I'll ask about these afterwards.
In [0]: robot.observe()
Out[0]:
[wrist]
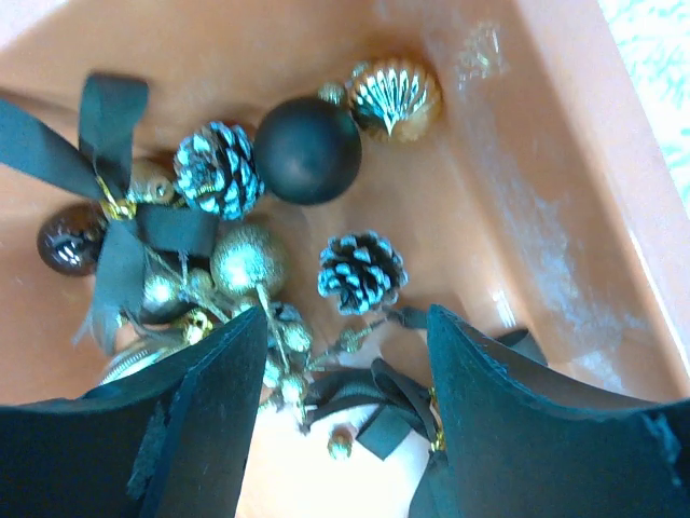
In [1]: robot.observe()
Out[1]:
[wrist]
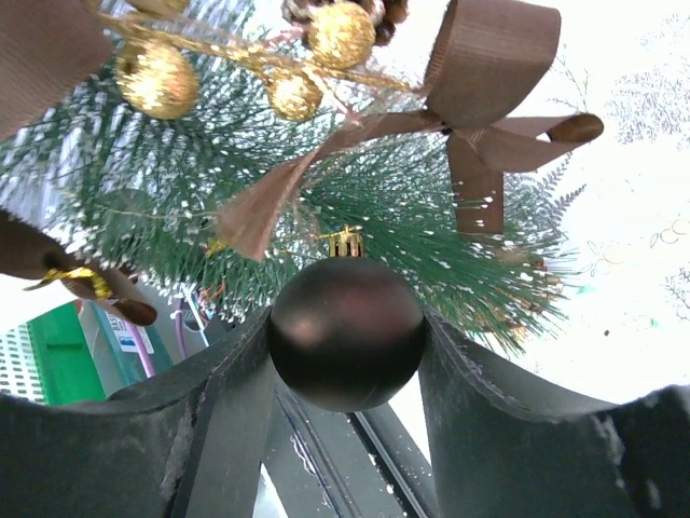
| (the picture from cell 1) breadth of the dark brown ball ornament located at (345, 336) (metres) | 0.046 |
